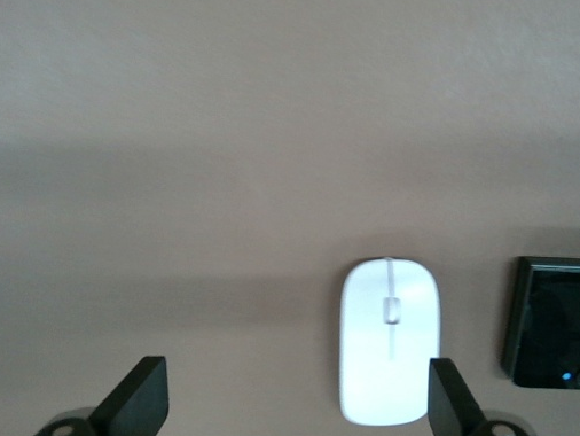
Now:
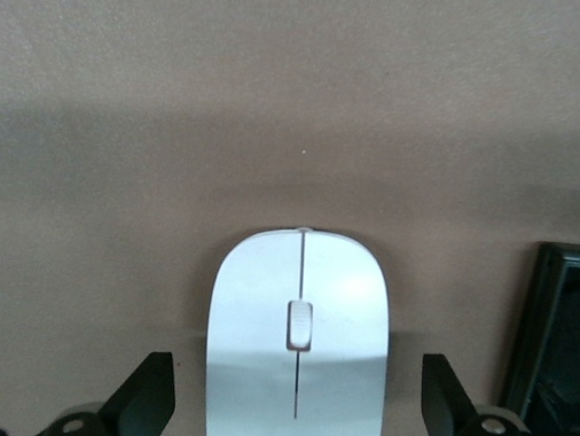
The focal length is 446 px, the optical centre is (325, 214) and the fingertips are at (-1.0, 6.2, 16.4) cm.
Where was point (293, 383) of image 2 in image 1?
[388, 342]
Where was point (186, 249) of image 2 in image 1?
[322, 272]
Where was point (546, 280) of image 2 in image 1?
[522, 280]
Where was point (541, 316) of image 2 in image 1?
[521, 299]
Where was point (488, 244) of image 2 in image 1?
[489, 259]
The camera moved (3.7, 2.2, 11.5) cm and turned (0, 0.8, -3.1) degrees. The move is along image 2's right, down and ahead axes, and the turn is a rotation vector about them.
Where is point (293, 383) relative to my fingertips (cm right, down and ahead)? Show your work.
Match in image 1: (388, 342)
Lens distortion: small
Without the rotation = (388, 342) rotated by (0, -0.8, 3.1) degrees = (375, 345)
Shift in x = 375 - 293 = 82 px
Pixels from centre = 375 - 325 = 50 px
Depth = (focal length * move right - pixels from centre * move ahead) / shift = (446 * 3.7 - 50 * 11.5) / 82 = (1650.2 - 575) / 82 = 1075.2 / 82 = 13.1 cm
Right of the camera = (x - centre x) * depth / focal length = (293 - 325) * 13.1 / 446 = -0.9 cm
Down from the camera = (y - centre y) * depth / focal length = (383 - 214) * 13.1 / 446 = 5.0 cm
From the fingertips = (right, down, depth) - fingertips = (-0.9, 5.0, 13.1) - (-1.0, 6.2, 16.4) = (0.1, -1.2, -3.3) cm
Between the fingers? maybe
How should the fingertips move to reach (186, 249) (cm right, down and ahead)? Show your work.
Match in image 1: (322, 272)
Lens distortion: small
Without the rotation = (322, 272) rotated by (0, -0.8, 3.1) degrees = (313, 272)
Shift in x = 313 - 186 = 127 px
Pixels from centre = 313 - 325 = -12 px
Depth = (focal length * move right - pixels from centre * move ahead) / shift = (446 * 3.7 - (-12) * 11.5) / 127 = (1650.2 - (-138)) / 127 = 1788.2 / 127 = 14.1 cm
Right of the camera = (x - centre x) * depth / focal length = (186 - 325) * 14.1 / 446 = -4.4 cm
Down from the camera = (y - centre y) * depth / focal length = (249 - 214) * 14.1 / 446 = 1.1 cm
From the fingertips = (right, down, depth) - fingertips = (-4.4, 1.1, 14.1) - (-1.0, 6.2, 16.4) = (-3.4, -5.1, -2.3) cm
Between the fingers? no
